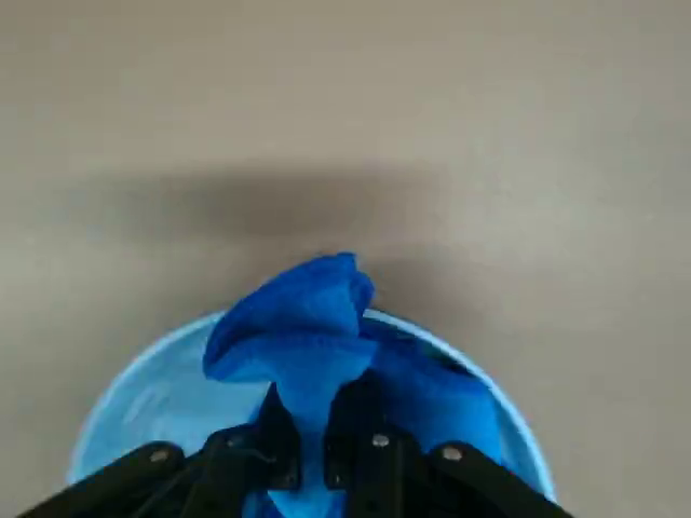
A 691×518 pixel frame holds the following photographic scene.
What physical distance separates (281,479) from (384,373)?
5.3 cm

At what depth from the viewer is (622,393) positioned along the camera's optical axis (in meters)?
0.18

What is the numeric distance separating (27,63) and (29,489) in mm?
192

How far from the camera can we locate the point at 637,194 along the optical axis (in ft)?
0.55

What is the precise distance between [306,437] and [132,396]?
0.09 metres

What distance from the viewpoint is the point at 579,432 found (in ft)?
0.59

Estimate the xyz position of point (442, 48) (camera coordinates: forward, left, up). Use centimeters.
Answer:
(16.4, -3.7, 8.5)

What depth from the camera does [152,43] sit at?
16.9cm

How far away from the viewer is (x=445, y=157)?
0.555ft

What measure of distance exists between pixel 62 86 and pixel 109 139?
0.03 m

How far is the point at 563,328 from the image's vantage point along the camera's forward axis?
176 mm

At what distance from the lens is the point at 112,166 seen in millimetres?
176

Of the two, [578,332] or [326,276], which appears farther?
[578,332]

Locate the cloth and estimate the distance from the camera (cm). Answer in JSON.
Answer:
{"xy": [296, 323], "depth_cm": 14.1}

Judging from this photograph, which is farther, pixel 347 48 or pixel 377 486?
pixel 347 48

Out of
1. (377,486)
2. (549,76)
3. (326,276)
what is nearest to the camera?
(377,486)

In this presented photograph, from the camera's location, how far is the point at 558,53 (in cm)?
16.2

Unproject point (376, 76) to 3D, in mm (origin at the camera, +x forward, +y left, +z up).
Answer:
(167, -11, 75)
